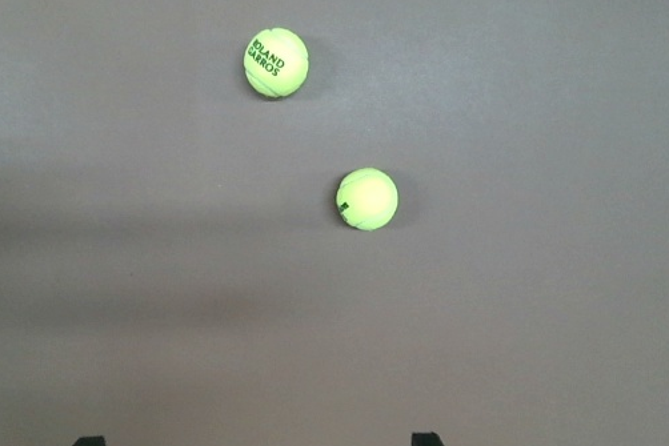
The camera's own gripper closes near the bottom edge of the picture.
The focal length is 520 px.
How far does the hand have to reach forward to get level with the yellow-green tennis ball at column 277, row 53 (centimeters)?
Close to 38.0 cm.
